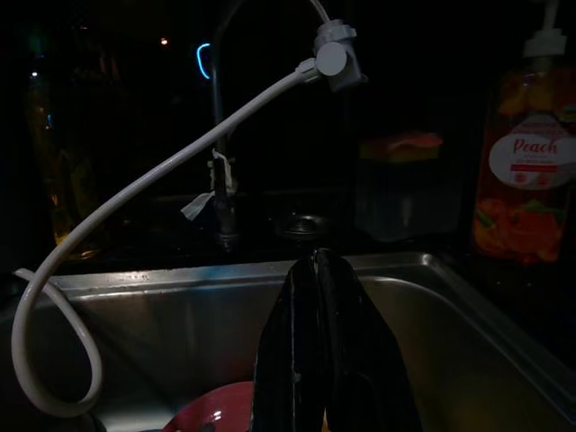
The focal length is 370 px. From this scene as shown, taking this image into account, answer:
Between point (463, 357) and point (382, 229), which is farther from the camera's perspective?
point (382, 229)

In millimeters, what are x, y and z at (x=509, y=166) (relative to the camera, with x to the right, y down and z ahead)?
(235, -45, 384)

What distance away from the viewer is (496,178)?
0.395 m

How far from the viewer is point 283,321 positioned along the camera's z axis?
7.6 cm

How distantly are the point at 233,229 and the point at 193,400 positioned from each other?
0.747ft

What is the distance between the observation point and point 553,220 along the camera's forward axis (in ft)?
1.255

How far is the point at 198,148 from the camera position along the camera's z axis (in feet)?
1.175

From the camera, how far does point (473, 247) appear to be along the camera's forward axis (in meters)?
0.425

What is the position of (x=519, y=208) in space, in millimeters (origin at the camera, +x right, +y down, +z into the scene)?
(249, -2, 390)

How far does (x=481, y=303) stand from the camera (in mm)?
370

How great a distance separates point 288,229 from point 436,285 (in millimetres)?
200

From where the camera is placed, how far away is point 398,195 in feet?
1.511

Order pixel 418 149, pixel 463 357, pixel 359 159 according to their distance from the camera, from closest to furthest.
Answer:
pixel 463 357 → pixel 418 149 → pixel 359 159

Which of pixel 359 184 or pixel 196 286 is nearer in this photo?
pixel 196 286

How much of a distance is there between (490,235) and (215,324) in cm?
33.9

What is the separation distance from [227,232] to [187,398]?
0.728 feet

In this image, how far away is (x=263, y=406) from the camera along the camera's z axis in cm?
6.1

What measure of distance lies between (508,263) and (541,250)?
3.4cm

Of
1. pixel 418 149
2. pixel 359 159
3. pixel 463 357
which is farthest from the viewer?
pixel 359 159

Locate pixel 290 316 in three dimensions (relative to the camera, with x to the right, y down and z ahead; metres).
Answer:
(0.001, 0.022, 0.077)

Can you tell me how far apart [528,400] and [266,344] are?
12.24 inches

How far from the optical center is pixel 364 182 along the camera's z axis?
0.484 m

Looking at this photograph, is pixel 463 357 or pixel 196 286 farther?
pixel 196 286
